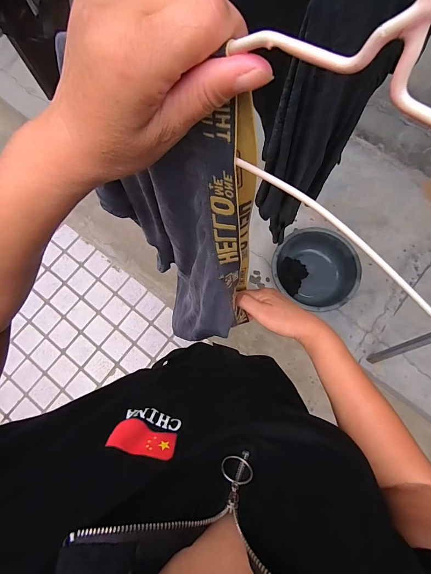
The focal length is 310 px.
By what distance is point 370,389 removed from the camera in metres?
0.368

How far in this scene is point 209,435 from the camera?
24.8cm

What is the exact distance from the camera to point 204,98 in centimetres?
14.4

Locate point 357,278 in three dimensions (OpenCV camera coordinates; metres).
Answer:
(0.575, -0.034, 1.236)

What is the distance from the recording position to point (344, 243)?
48.77 inches

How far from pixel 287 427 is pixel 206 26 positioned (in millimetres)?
290

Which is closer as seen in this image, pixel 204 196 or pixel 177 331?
pixel 204 196

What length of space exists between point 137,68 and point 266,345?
4.466 ft

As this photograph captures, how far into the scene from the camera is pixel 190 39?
122 mm

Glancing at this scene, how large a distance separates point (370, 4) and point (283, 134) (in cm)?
14.9

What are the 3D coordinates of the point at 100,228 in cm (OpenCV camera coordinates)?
(-61.0, -31.1, 161.4)

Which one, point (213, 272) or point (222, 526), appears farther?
point (213, 272)

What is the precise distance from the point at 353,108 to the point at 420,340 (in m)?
0.855

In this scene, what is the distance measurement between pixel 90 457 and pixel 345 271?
1255 millimetres

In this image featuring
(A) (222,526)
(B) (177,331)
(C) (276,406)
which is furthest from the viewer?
(B) (177,331)

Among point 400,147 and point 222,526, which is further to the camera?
point 400,147

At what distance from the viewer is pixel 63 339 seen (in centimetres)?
147.5

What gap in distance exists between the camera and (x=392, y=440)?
34.5cm

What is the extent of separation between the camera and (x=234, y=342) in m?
1.432

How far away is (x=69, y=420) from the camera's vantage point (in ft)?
0.777

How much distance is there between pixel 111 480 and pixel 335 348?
29.5 centimetres

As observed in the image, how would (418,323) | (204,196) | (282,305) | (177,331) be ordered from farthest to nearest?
(418,323) > (177,331) > (282,305) > (204,196)

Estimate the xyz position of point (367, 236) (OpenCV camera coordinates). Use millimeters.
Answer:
(713, -238, 1432)
